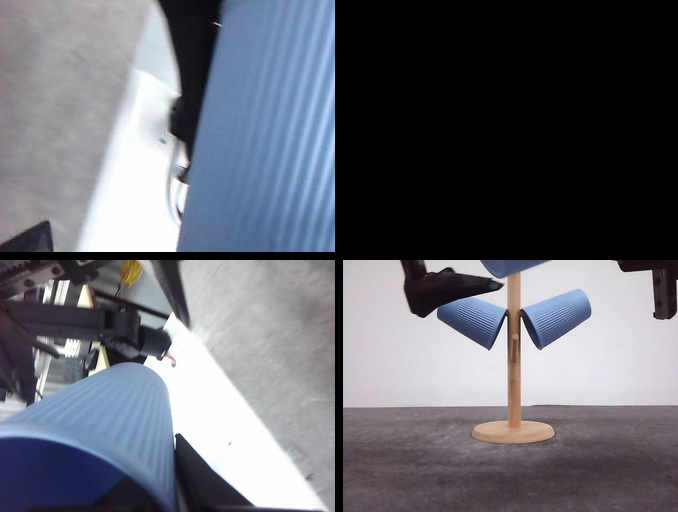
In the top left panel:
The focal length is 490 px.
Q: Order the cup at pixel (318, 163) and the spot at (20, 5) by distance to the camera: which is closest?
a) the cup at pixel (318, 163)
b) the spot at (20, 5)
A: a)
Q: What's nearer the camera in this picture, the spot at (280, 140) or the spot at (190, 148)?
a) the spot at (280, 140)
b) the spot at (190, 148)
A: a)
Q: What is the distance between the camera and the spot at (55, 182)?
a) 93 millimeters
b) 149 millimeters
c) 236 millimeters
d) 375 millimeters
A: d)
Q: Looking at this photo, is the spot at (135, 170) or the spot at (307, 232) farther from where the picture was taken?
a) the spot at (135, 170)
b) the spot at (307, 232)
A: a)
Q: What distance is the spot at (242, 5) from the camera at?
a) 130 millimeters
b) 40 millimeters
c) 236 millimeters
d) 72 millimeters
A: a)
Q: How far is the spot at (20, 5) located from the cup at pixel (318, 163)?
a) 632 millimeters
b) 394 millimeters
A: b)
